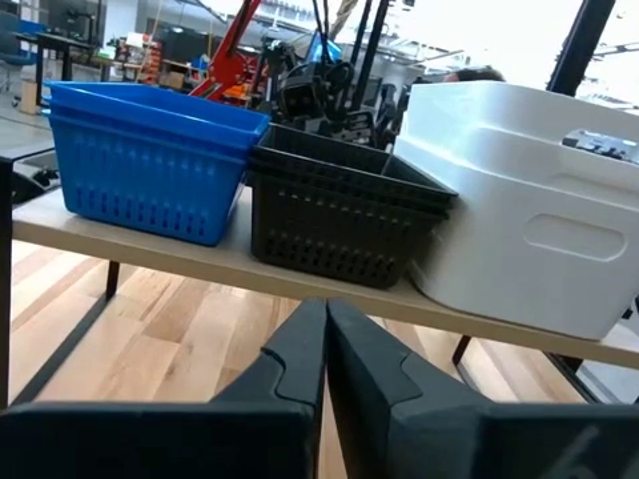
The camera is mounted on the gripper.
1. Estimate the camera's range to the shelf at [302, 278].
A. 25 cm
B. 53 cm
A.
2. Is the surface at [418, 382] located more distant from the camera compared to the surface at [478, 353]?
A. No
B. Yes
A.
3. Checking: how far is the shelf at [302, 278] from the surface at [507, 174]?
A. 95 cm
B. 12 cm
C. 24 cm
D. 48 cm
B.
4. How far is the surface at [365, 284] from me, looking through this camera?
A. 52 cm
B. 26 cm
B.
